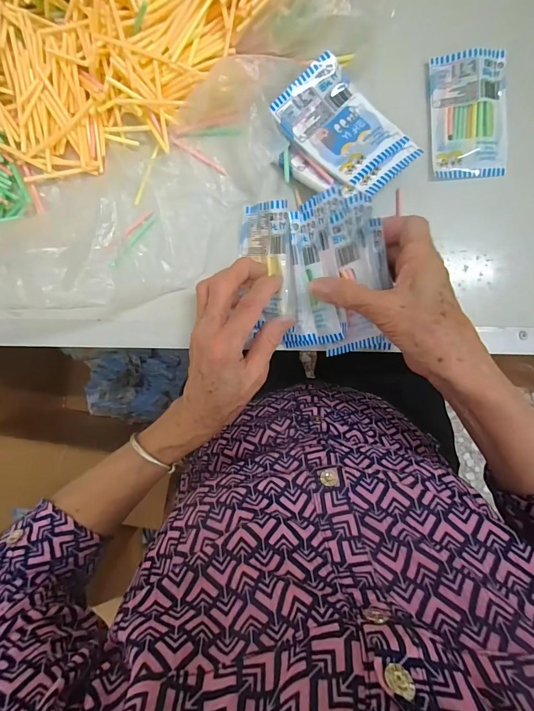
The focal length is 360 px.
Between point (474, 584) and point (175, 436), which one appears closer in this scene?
point (474, 584)

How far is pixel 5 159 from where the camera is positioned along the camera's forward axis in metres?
0.33

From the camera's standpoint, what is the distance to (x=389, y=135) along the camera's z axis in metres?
0.30

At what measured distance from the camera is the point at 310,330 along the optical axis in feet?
0.99

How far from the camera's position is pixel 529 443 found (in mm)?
246

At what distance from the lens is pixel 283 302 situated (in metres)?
0.31

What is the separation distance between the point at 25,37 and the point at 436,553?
0.49m

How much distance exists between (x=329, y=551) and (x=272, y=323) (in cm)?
16.6

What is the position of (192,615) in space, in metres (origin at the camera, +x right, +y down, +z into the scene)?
(-0.040, 0.139, 0.194)

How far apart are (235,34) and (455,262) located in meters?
0.27

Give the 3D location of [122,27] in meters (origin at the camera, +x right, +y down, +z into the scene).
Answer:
(-0.116, -0.262, 0.290)

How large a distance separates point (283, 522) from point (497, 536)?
0.13 meters

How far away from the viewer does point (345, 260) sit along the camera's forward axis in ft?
0.91

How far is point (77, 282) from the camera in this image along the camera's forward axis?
0.929 feet

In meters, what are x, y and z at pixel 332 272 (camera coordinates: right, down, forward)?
(0.051, -0.065, 0.282)

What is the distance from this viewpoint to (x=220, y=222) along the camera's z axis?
1.091 feet

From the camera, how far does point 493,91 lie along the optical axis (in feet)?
1.04

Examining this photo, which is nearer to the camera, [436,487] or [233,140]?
[436,487]

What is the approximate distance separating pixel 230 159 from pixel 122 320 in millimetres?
177

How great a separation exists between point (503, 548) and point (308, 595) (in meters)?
0.12

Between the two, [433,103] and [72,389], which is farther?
[72,389]

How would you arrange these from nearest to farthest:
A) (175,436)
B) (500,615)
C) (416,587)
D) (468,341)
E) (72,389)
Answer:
(500,615) → (416,587) → (468,341) → (175,436) → (72,389)

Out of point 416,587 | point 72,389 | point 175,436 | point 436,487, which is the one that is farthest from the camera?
point 72,389
